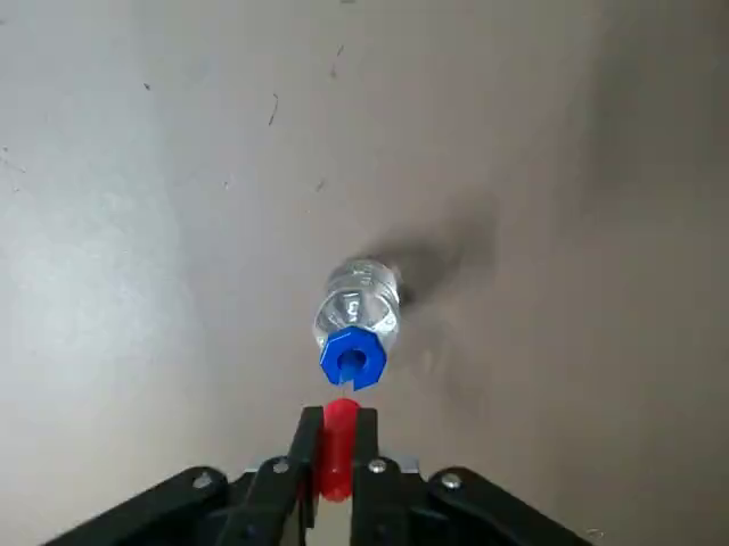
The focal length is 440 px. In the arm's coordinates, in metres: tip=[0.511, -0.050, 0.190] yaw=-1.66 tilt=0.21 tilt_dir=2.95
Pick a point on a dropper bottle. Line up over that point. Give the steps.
Dropper bottle: pixel (363, 300)
Where the gripper would land: (356, 308)
Error right in the picture ≈ 0.004 m
Error up in the picture ≈ -0.001 m
Picture right, in the arm's axes = (cos(yaw), sin(yaw)) = (cos(-1.66), sin(-1.66)) = (-0.089, -0.996)
Picture up, in the arm's axes = (-sin(yaw), cos(yaw)) = (0.996, -0.089)
Move = error right × picture right + error up × picture up = 0.004 × (-0.089, -0.996) + (-0.001) × (0.996, -0.089) = (-0.001, -0.004) m
New position = tip + move = (0.511, -0.050) + (-0.001, -0.004) = (0.510, -0.054) m
Length of the move = √((-0.001)² + (-0.004)²) = 0.004 m
Lined up already (within 0.02 m)? 0.004 < 0.02, so yes
